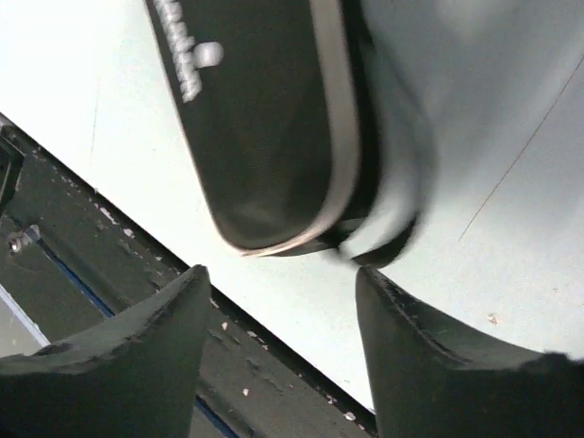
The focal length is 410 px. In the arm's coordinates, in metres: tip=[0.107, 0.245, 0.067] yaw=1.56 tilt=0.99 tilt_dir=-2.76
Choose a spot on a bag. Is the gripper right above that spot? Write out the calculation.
Bag: at (301, 142)
Where the gripper would land: (344, 262)
Offset right in the image ≈ -0.005 m
Offset up in the image ≈ 0.055 m
Image right, in the arm's axes = (cos(yaw), sin(yaw)) = (cos(1.56), sin(1.56)) = (0.011, 1.000)
Image up, in the arm's axes = (-sin(yaw), cos(yaw)) = (-1.000, 0.011)
Move = offset right × image right + offset up × image up = -0.005 × (0.011, 1.000) + 0.055 × (-1.000, 0.011) = (-0.055, -0.004) m
New position = tip + move = (0.107, 0.245) + (-0.055, -0.004) = (0.052, 0.241) m
Length of the move = √((-0.055)² + (-0.004)²) = 0.055 m
Lined up (within 0.02 m)? 0.055 ≥ 0.02, so no
